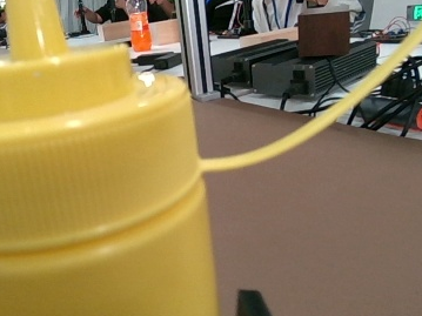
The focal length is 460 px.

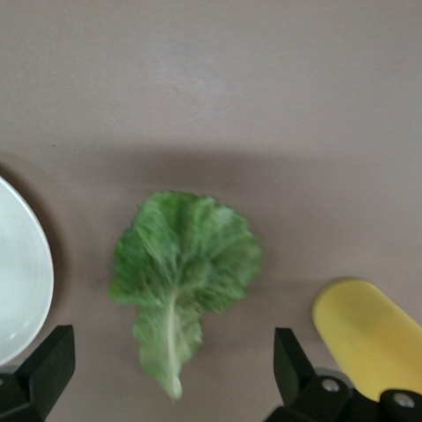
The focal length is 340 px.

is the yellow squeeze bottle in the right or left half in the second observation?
right
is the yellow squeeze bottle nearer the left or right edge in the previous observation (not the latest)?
left
